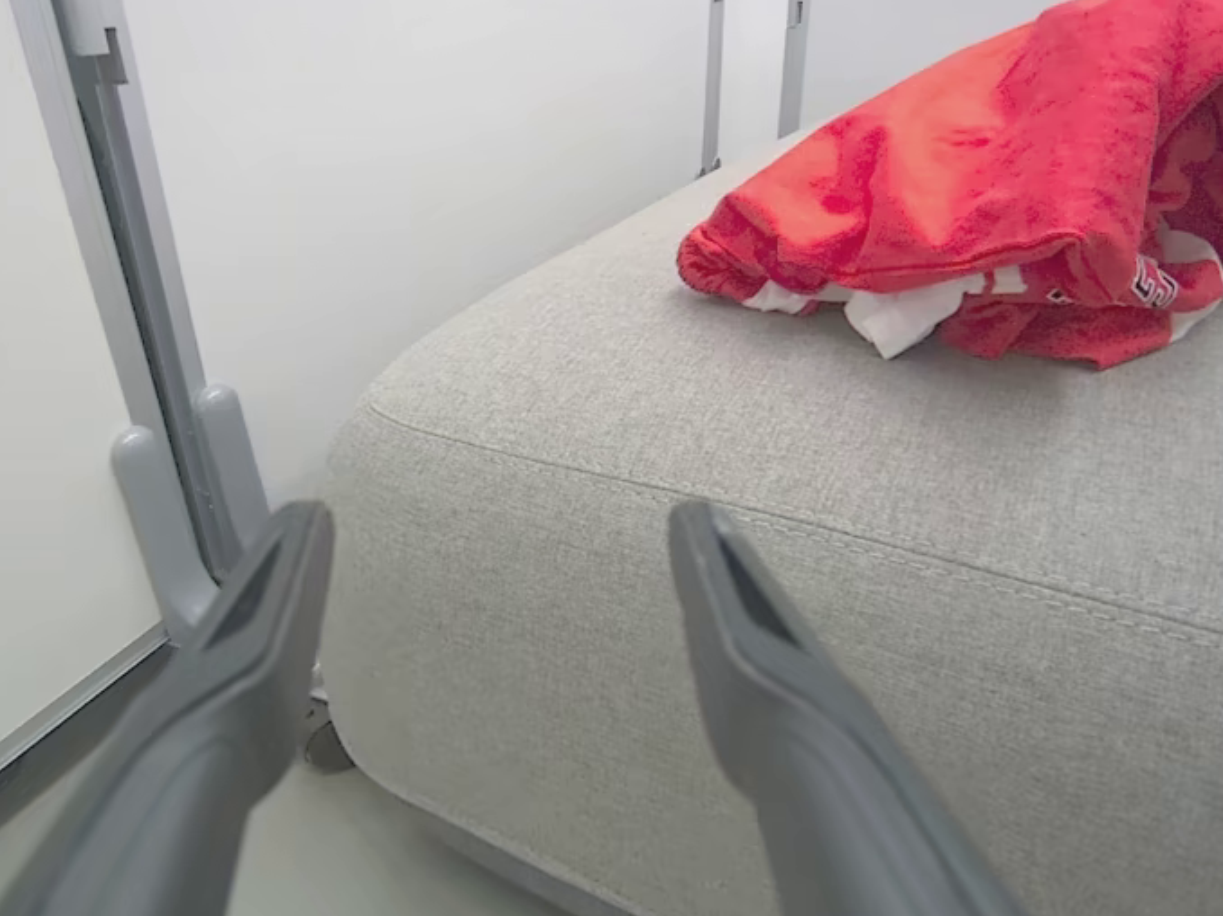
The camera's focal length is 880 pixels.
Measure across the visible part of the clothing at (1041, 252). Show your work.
Real size ≈ 14.5 cm
Opposite edges: (950, 57), (1096, 367)
Apparent size = sqrt((1096 - 950)^2 + (367 - 57)^2) = 343 px
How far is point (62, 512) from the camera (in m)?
0.603
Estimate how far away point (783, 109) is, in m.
1.438
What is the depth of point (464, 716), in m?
0.421
